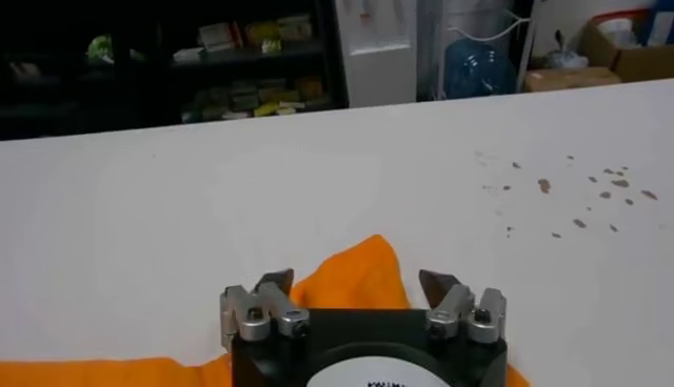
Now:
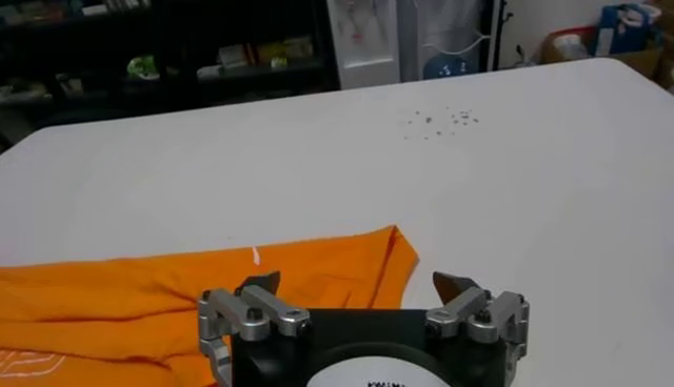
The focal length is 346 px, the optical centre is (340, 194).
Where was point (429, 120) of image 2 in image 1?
[547, 189]
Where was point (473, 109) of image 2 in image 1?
[632, 169]
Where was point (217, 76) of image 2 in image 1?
[198, 61]
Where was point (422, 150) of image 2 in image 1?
[561, 278]
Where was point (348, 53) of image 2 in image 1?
[355, 37]
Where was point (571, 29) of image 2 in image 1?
[621, 12]
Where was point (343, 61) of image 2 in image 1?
[349, 48]
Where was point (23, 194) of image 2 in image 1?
out of view
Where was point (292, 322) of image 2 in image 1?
moved
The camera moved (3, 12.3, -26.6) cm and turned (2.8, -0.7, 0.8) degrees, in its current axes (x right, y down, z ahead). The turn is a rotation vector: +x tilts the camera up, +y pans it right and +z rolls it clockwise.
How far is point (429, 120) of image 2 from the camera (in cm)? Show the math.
Match in image 1: (547, 189)
Lens distortion: small
Corrected for the turn = (547, 189) rotated by (-2.8, 0.7, -0.8) degrees = (553, 203)
Disparity in x = 553 - 429 = 124 px
Pixels from centre = 553 - 340 = 213 px
Depth = (focal length * move right - pixels from centre * move ahead) / disparity = (346 * 3 - 213 * (-26.6)) / 124 = (1038 - (-5665.8)) / 124 = 6703.8 / 124 = 54.1 cm
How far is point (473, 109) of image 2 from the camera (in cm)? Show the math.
Match in image 1: (632, 169)
Lens distortion: small
Corrected for the turn = (632, 169) rotated by (-2.8, 0.7, -0.8) degrees = (638, 182)
Disparity in x = 638 - 473 = 165 px
Pixels from centre = 638 - 340 = 298 px
Depth = (focal length * move right - pixels from centre * move ahead) / disparity = (346 * 3 - 298 * (-26.6)) / 165 = (1038 - (-7926.8)) / 165 = 8964.8 / 165 = 54.3 cm
